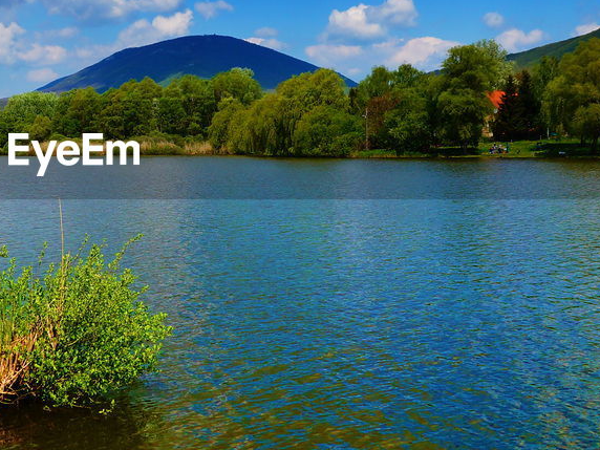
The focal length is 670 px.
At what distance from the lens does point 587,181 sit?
71.3 meters

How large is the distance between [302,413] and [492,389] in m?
4.84

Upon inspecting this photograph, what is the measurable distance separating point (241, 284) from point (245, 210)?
76.4 feet

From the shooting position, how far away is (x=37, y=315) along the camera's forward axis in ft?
45.2

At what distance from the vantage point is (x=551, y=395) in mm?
17046

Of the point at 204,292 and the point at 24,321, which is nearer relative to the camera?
the point at 24,321

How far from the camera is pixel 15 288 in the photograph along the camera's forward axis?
14.7 meters

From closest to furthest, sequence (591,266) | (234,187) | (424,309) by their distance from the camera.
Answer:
(424,309), (591,266), (234,187)

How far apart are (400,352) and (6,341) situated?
10.5m

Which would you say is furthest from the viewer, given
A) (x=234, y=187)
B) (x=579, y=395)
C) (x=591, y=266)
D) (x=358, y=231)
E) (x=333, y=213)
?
(x=234, y=187)

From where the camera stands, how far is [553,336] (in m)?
21.6

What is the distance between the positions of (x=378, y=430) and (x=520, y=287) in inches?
573

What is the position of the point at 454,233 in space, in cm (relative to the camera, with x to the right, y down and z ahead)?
(827, 32, 3989)

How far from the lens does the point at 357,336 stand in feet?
68.0

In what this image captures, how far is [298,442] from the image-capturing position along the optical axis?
13.7m

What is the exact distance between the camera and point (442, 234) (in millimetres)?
39541

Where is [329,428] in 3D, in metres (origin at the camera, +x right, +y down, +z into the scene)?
(0.49, 4.04, 14.46)

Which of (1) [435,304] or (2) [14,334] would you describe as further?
(1) [435,304]

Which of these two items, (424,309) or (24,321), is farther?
(424,309)

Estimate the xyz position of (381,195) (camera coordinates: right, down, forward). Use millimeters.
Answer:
(6592, -2648, 59811)

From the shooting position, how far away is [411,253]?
33867 millimetres

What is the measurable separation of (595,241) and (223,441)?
29049 millimetres

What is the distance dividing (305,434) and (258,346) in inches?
212
